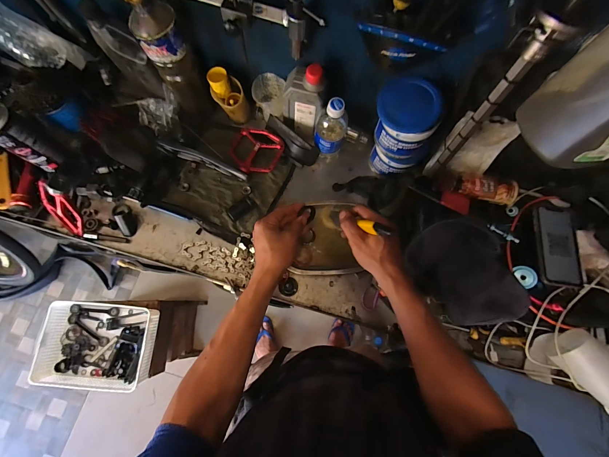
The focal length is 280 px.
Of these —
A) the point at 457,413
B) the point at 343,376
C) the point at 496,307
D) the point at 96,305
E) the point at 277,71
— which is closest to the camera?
the point at 457,413

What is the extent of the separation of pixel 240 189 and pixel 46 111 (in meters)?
0.398

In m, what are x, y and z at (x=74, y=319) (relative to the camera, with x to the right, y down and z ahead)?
(-0.790, 0.312, 0.963)

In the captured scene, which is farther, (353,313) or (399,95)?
(353,313)

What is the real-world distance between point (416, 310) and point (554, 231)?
359 millimetres

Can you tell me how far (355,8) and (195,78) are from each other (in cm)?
34.5

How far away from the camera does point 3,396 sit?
1.288 meters

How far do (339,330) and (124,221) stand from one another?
1050 mm

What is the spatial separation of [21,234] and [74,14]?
127.4cm

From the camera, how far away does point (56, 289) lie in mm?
1379

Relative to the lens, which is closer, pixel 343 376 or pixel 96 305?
pixel 343 376

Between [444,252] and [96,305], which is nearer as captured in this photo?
[444,252]

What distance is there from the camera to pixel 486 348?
0.542 meters

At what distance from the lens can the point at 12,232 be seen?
1.312m

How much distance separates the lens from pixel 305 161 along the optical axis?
0.633m

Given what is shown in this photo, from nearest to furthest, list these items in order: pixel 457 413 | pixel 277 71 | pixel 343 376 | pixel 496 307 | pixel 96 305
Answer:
pixel 457 413, pixel 343 376, pixel 496 307, pixel 277 71, pixel 96 305

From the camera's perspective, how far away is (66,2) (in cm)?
53.6

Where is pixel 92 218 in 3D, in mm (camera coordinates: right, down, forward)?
(-451, -21, 598)

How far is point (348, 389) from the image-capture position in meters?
0.396

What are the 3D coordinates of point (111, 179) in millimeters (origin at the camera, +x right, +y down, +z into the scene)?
(-412, -104, 598)

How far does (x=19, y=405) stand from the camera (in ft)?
4.070

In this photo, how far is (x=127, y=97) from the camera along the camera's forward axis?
693 millimetres

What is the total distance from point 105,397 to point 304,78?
1.647 m
